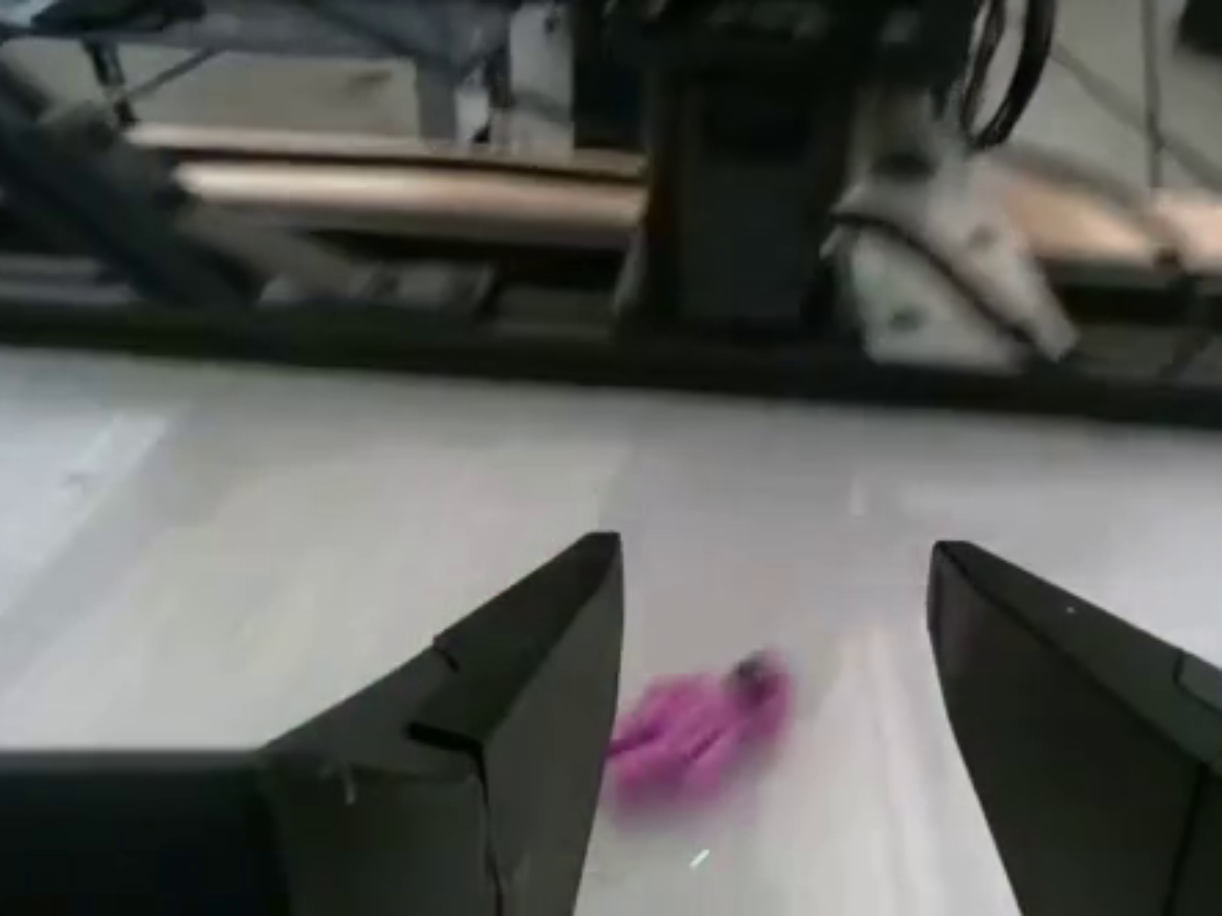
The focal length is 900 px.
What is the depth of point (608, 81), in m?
0.22
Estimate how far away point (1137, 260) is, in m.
0.29
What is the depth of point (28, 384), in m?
0.23
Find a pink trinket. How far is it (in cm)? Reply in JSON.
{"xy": [693, 727], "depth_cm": 15.7}
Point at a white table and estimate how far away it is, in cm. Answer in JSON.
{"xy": [81, 531], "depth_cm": 18.9}
